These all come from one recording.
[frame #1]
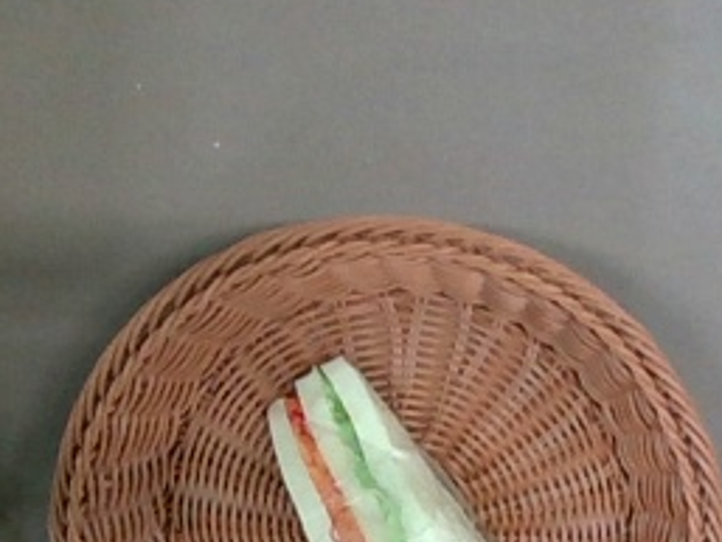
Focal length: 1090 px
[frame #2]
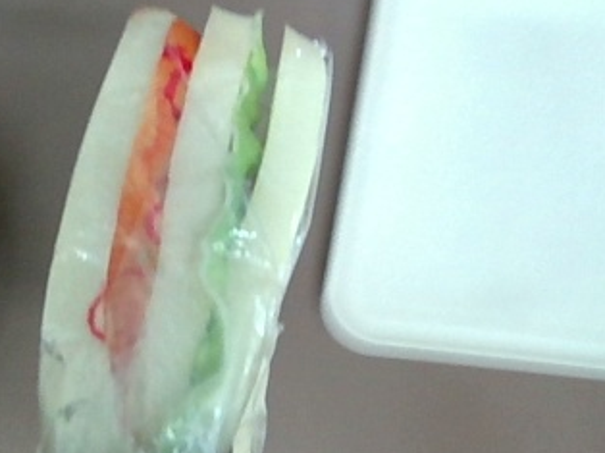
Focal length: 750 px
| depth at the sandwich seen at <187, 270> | 5.2 inches. |
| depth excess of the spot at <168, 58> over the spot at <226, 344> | 0.8 inches. |
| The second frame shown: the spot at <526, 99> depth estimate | 15.2 inches. |
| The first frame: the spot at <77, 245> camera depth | 20.6 inches. |
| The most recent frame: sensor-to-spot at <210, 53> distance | 6.1 inches. |
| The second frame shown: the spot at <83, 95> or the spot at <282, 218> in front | The spot at <282, 218>. |
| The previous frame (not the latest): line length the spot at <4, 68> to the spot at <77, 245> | 3.3 inches. |
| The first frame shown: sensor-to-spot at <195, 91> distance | 20.0 inches. |
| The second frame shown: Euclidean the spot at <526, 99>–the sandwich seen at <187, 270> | 11.6 inches. |
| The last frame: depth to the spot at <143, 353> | 5.0 inches. |
